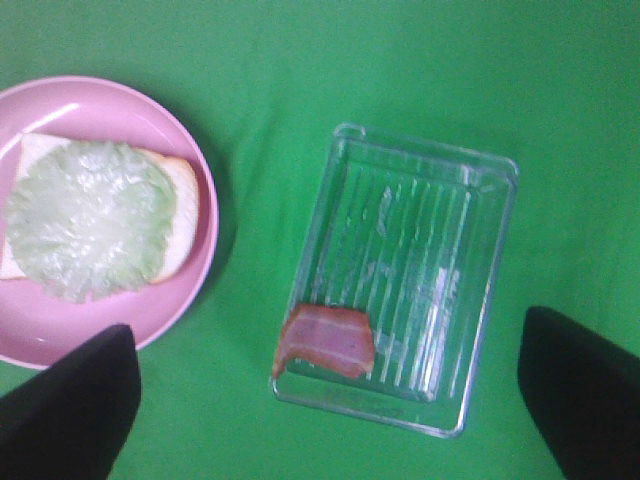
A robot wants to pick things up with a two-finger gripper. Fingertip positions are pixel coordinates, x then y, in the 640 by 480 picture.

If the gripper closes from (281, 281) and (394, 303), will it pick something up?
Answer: No

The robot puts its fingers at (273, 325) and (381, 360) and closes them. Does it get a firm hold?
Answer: Yes

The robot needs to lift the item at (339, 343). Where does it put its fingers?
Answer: [[267, 336], [385, 350]]

